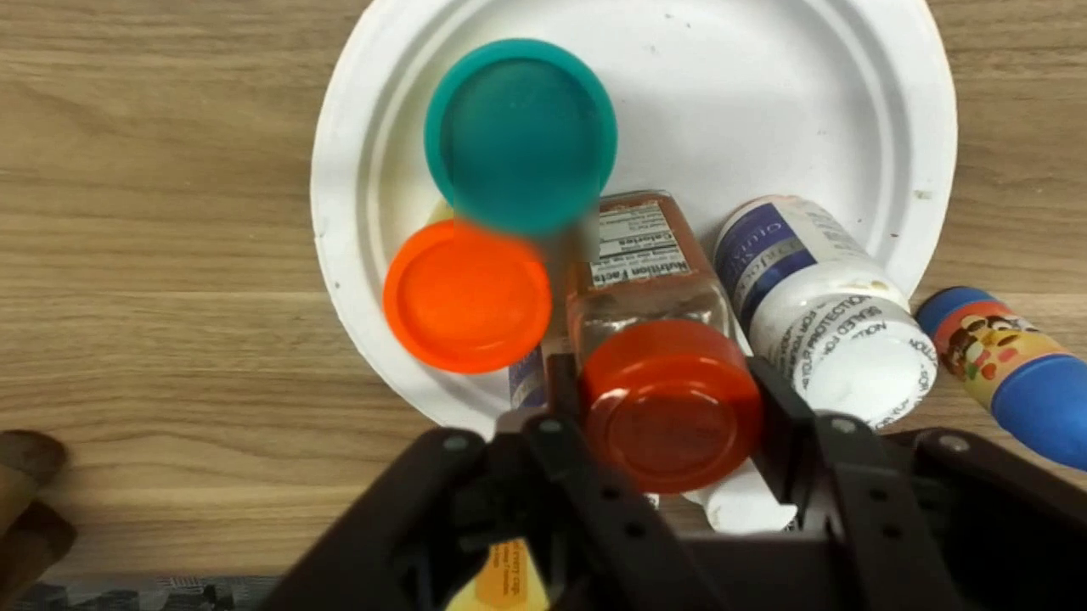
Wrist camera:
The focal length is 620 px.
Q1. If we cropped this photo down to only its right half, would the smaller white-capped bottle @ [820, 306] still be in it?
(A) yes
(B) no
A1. A

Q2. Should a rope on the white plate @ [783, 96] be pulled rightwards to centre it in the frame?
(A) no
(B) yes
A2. A

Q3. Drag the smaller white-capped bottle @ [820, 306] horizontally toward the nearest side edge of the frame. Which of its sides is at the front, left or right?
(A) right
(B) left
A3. A

